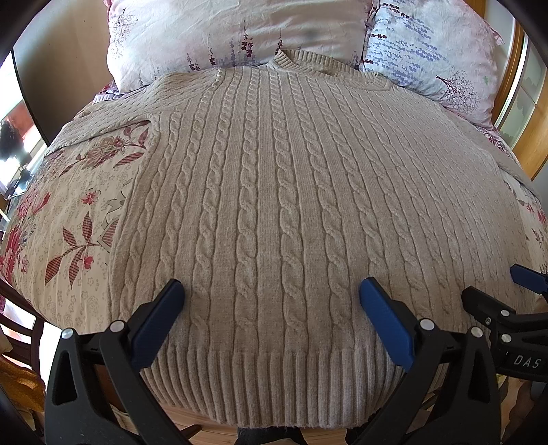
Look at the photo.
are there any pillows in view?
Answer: yes, at the top
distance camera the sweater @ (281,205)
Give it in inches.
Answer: Close to 5 inches.
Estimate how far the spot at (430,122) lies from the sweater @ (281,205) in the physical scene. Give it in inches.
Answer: Approximately 12 inches.
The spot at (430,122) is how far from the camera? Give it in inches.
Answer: That's 9 inches.
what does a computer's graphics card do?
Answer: it handles drawing images and video so they can be shown on a screen.
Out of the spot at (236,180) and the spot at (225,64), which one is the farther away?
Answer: Probably the spot at (225,64).
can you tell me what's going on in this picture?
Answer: a beige knit sweater is spread out on a floral-patterned surface with pillows behind it, and black gripper fingers with blue tips reach in from the bottom and right.
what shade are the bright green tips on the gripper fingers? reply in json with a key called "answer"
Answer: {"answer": "the tips aren't green, they're dark blue"}
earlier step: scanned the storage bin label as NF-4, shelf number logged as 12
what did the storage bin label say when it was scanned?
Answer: NF-4
